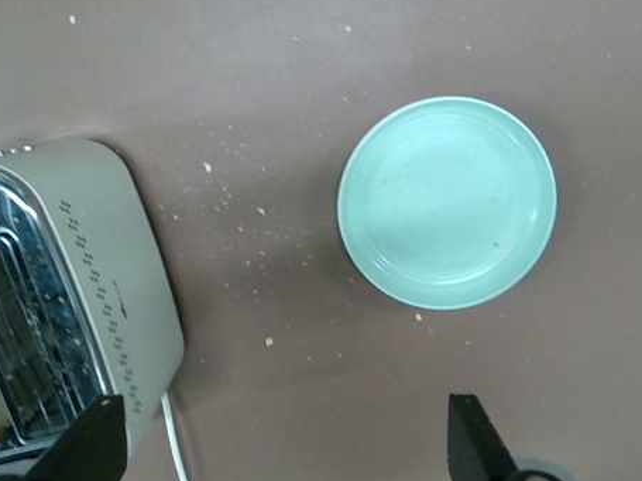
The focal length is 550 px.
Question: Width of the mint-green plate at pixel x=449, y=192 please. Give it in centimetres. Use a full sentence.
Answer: The width across the mint-green plate at pixel x=449, y=192 works out to 20.1 centimetres.

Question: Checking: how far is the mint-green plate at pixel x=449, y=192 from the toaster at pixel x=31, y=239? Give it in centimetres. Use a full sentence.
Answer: Taking depth into account, the mint-green plate at pixel x=449, y=192 and the toaster at pixel x=31, y=239 are 35.0 centimetres apart.

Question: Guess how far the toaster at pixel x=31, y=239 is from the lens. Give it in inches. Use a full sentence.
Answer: The toaster at pixel x=31, y=239 has a depth from the camera of 13.6 inches.

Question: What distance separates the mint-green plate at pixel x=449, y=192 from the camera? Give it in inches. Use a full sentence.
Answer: From where the picture was taken, the mint-green plate at pixel x=449, y=192 is about 20.3 inches away.

